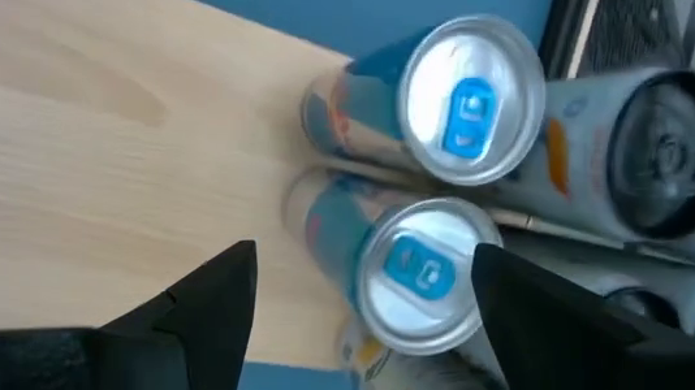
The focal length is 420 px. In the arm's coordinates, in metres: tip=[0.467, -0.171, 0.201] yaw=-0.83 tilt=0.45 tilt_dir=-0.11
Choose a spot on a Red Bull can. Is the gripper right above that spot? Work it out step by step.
Red Bull can: at (622, 176)
Going straight down, the gripper lands at: (268, 204)
Offset right in the image ≈ 0.080 m
Offset up in the image ≈ 0.022 m
Image right, in the arm's axes = (cos(yaw), sin(yaw)) = (cos(-0.83), sin(-0.83)) = (0.675, -0.738)
Image up, in the arm's axes = (-sin(yaw), cos(yaw)) = (0.738, 0.675)
Move = offset right * image right + offset up * image up = 0.080 * (0.675, -0.738) + 0.022 * (0.738, 0.675) = (0.070, -0.044) m
Target = tip + move = (0.467, -0.171) + (0.070, -0.044) = (0.537, -0.215) m
Length of the move = sqrt(0.070^2 + (-0.044)^2) = 0.083 m
Lined up (within 0.02 m)? 0.083 >= 0.02, so no
